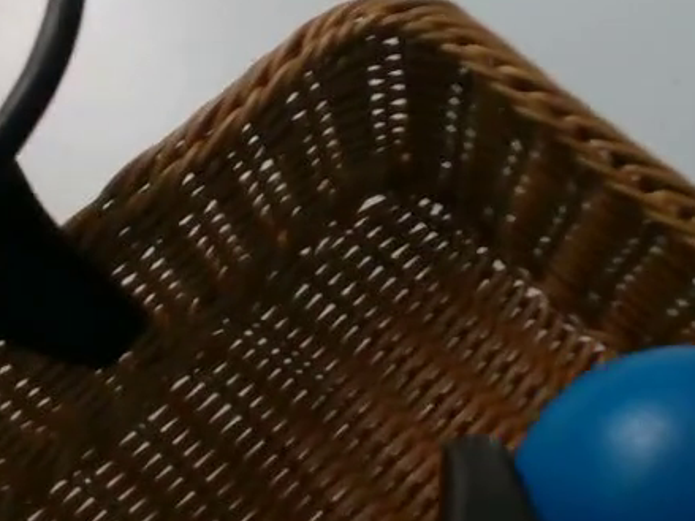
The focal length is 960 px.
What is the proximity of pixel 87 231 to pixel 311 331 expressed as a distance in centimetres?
10.7

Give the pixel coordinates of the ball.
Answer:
(676, 474)

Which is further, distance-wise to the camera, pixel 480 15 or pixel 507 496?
pixel 480 15

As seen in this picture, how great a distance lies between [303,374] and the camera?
368 mm

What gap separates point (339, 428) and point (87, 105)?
0.25 meters

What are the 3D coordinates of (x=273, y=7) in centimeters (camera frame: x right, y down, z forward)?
(-4.1, -14.1, 53.3)

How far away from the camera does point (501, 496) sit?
0.10 meters

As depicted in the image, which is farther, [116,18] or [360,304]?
[116,18]

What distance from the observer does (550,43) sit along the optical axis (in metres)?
0.52

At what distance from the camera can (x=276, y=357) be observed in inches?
14.60

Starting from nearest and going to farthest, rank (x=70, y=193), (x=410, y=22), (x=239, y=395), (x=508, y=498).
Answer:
(x=508, y=498) → (x=410, y=22) → (x=239, y=395) → (x=70, y=193)

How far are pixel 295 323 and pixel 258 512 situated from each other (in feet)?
0.24

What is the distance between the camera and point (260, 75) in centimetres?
32.1

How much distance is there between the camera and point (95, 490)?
0.35 m

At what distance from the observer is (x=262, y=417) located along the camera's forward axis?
1.187 feet

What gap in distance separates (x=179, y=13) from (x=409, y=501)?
0.31m

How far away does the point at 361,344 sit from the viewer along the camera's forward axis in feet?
1.22

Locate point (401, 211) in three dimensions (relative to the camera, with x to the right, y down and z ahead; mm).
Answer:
(22, -20, 392)
